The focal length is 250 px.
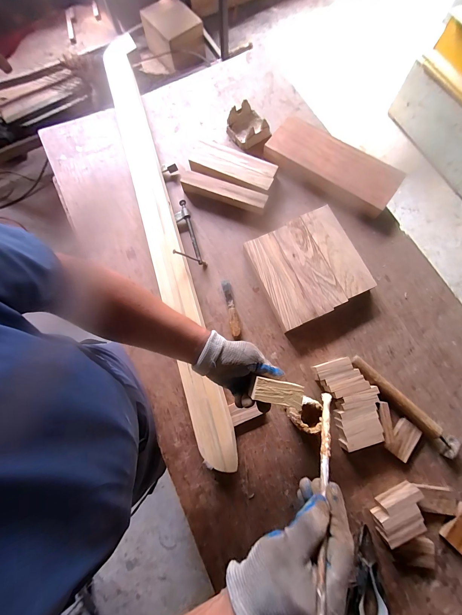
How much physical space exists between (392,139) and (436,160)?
0.364 m

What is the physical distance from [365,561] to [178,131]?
117.8 centimetres

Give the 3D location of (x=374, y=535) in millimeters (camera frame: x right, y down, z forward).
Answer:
(298, 473, 510)

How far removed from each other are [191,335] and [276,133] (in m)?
0.662

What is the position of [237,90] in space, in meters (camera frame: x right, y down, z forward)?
(0.020, -0.709, 0.804)

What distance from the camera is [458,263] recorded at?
1365 mm

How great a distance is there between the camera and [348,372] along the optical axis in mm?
559

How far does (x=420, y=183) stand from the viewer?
1537 millimetres

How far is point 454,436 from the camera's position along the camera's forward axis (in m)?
0.554

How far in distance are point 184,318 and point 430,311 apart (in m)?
0.615

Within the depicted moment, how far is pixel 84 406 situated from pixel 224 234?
0.568 m

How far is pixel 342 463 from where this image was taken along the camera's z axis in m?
0.547

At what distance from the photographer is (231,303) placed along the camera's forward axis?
636mm

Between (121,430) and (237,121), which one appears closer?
(121,430)

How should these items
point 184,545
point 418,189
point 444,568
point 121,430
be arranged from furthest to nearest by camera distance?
point 418,189
point 184,545
point 444,568
point 121,430

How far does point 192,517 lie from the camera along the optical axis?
0.527m

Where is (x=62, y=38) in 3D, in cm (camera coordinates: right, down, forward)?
(-123.4, -197.2, 180.7)

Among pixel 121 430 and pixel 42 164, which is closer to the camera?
pixel 121 430

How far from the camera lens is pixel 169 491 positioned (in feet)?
3.858

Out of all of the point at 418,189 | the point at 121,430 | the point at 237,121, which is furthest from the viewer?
the point at 418,189

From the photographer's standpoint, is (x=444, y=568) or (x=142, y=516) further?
(x=142, y=516)

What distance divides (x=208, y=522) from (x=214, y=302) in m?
0.493

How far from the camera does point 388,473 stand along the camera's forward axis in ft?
1.786
